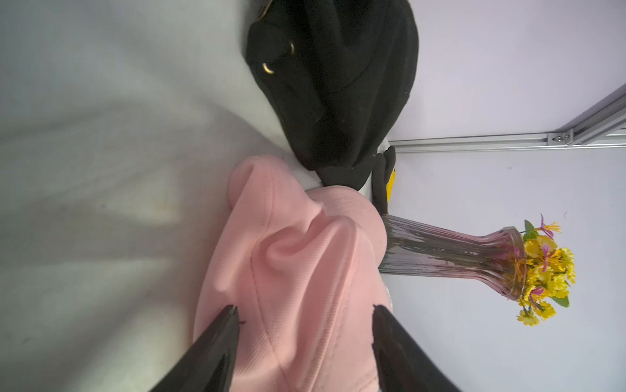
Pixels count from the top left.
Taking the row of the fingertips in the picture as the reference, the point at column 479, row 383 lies below it.
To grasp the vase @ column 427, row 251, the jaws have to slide right.
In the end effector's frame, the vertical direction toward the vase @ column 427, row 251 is down.
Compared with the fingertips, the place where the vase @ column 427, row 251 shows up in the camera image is higher.
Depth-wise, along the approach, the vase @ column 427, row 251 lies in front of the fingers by 8.5 inches.
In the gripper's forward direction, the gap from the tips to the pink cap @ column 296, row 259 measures 0.8 inches.
